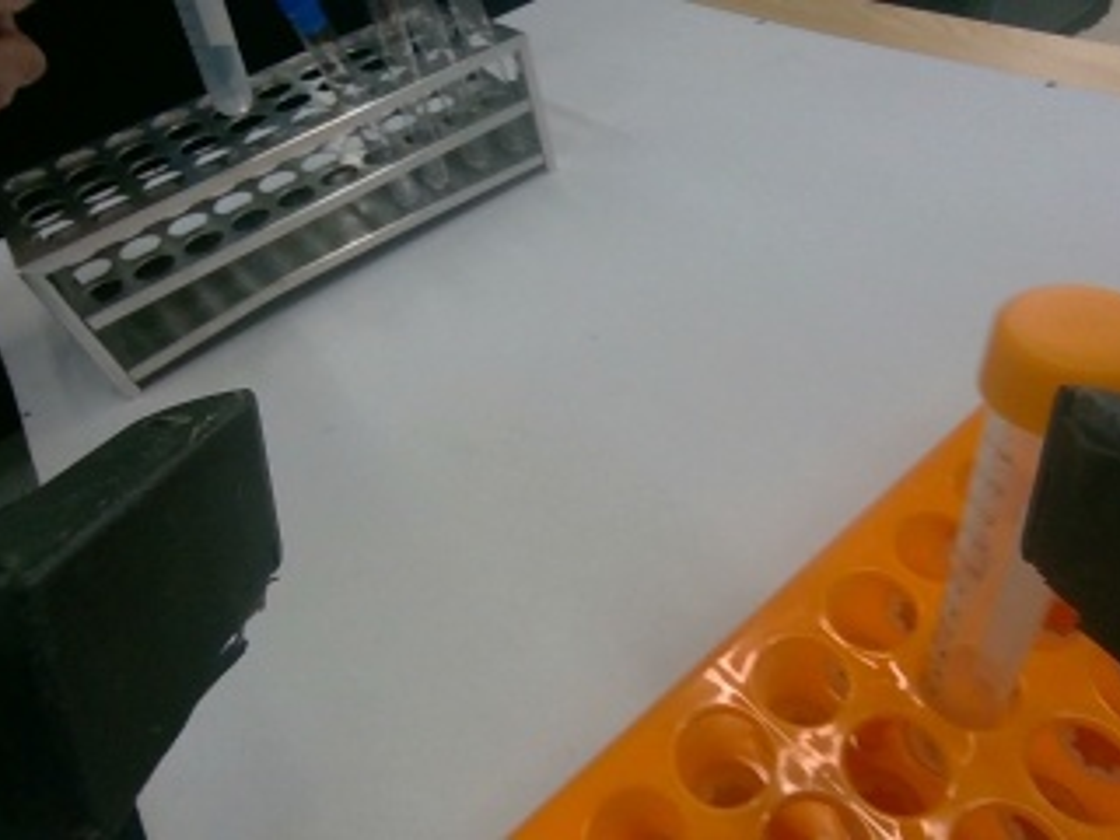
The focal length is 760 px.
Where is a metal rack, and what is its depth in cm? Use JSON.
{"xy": [246, 218], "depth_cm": 35.0}
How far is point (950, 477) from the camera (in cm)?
18.1
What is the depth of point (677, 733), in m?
0.151
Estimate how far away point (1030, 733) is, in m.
0.140
